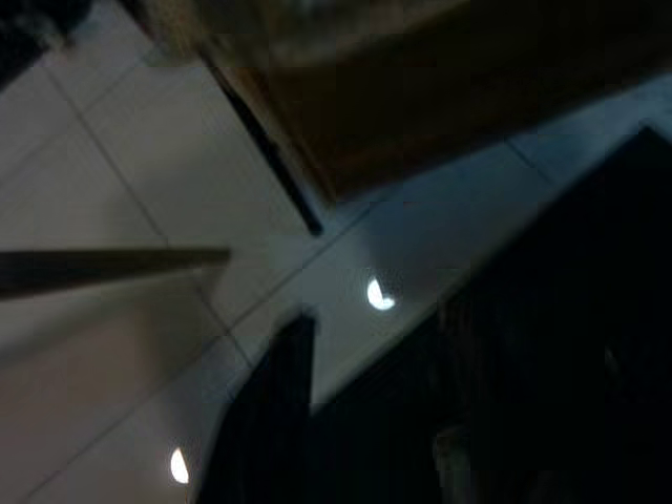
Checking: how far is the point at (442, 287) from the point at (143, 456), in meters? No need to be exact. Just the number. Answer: 0.63
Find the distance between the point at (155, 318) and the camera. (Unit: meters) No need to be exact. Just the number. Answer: 0.80
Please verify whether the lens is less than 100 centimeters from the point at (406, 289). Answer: yes
